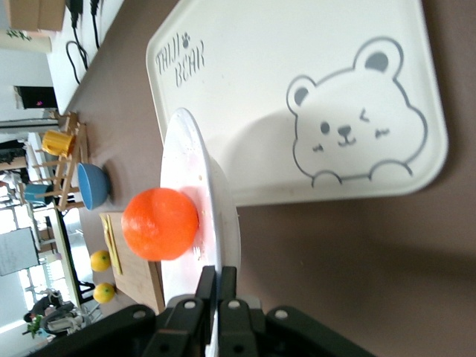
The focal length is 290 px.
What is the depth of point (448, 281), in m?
0.196
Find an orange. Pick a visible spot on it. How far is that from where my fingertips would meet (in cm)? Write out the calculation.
Where the fingertips would meet: at (220, 284), depth ≈ 16.4 cm
Orange: at (161, 217), depth ≈ 22.3 cm
Ahead = object depth − fingertip depth = 22.3 − 16.4 = 5.9 cm
Right of the fingertips ≈ -5.0 cm
Down from the fingertips ≈ -3.0 cm
Total distance = √(ahead² + right² + down²) = √(5.9² + (-5.0)² + (-3.0)²) = 8.3 cm
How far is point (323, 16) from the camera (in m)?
0.229
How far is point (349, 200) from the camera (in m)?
0.242
